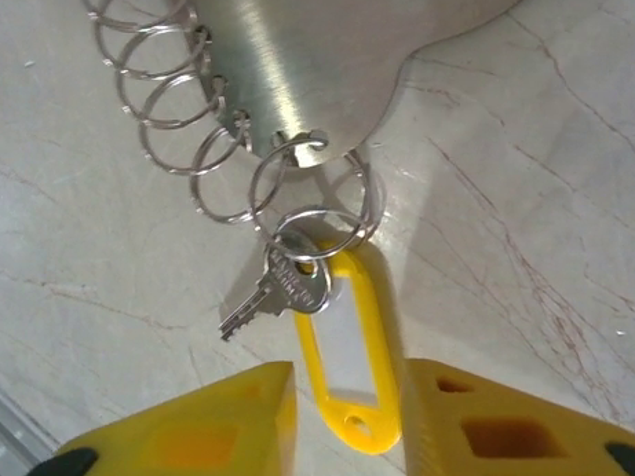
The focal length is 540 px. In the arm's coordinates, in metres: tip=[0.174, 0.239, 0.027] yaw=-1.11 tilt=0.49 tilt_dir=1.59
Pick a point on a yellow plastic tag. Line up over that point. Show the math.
Yellow plastic tag: pixel (345, 365)
Going straight down, the gripper lands at: (385, 342)
Offset right in the image ≈ -0.011 m
Offset up in the image ≈ -0.010 m
Image right, in the arm's axes = (cos(yaw), sin(yaw)) = (cos(-1.11), sin(-1.11)) = (0.445, -0.896)
Image up, in the arm's axes = (-sin(yaw), cos(yaw)) = (0.896, 0.445)
Move = offset right × image right + offset up × image up = -0.011 × (0.445, -0.896) + (-0.010) × (0.896, 0.445) = (-0.014, 0.005) m
Goal = tip + move = (0.174, 0.239) + (-0.014, 0.005) = (0.160, 0.244) m
Distance to move = √((-0.014)² + 0.005²) = 0.015 m
Lined up already (within 0.02 m)? 0.015 < 0.02, so yes
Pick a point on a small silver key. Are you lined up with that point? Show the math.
Small silver key: pixel (294, 282)
Going straight down, the gripper lands at: (385, 342)
Offset right in the image ≈ -0.021 m
Offset up in the image ≈ 0.008 m
Image right, in the arm's axes = (cos(yaw), sin(yaw)) = (cos(-1.11), sin(-1.11)) = (0.445, -0.896)
Image up, in the arm's axes = (-sin(yaw), cos(yaw)) = (0.896, 0.445)
Move = offset right × image right + offset up × image up = -0.021 × (0.445, -0.896) + 0.008 × (0.896, 0.445) = (-0.002, 0.022) m
Goal = tip + move = (0.174, 0.239) + (-0.002, 0.022) = (0.172, 0.261) m
Distance to move = √((-0.002)² + 0.022²) = 0.022 m
Lined up (within 0.02 m)? 0.022 ≥ 0.02, so no
